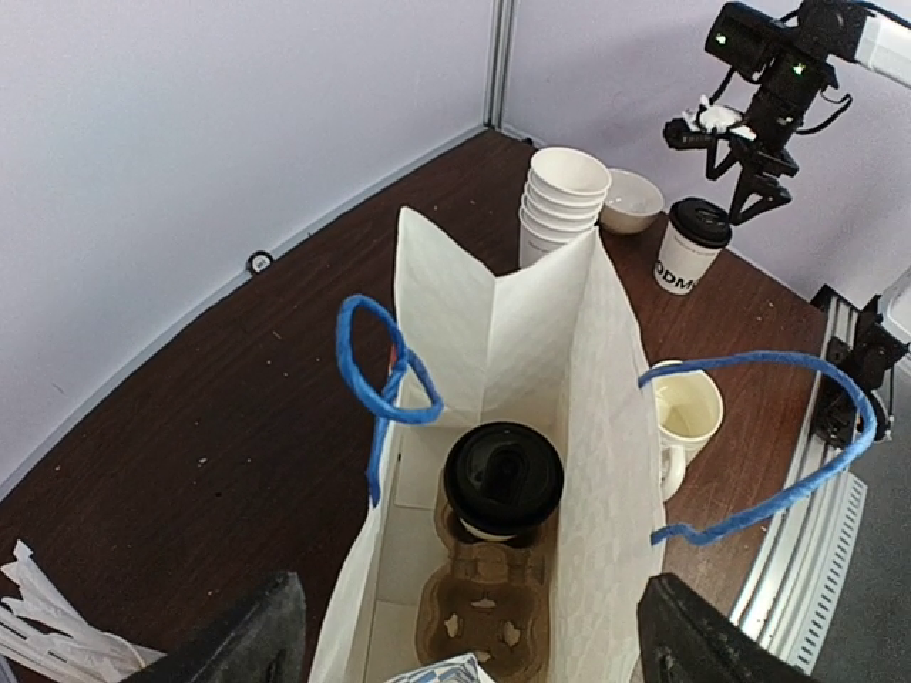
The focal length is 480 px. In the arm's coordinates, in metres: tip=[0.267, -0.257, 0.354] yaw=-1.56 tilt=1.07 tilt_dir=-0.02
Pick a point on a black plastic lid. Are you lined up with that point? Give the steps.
Black plastic lid: pixel (504, 470)
Going straight down, the gripper lands at: (452, 650)
Error right in the image ~ 0.034 m
Error up in the image ~ 0.128 m
Image right, in the arm's axes = (cos(yaw), sin(yaw)) = (cos(-1.56), sin(-1.56)) = (0.011, -1.000)
Image up, in the arm's axes = (-sin(yaw), cos(yaw)) = (1.000, 0.011)
Move = error right * image right + error up * image up = 0.034 * (0.011, -1.000) + 0.128 * (1.000, 0.011) = (0.128, -0.033) m
New position = tip + move = (0.267, -0.257) + (0.128, -0.033) = (0.395, -0.290) m
Distance to move = sqrt(0.128**2 + (-0.033)**2) = 0.132 m
Lined up (within 0.02 m)? 0.132 >= 0.02, so no
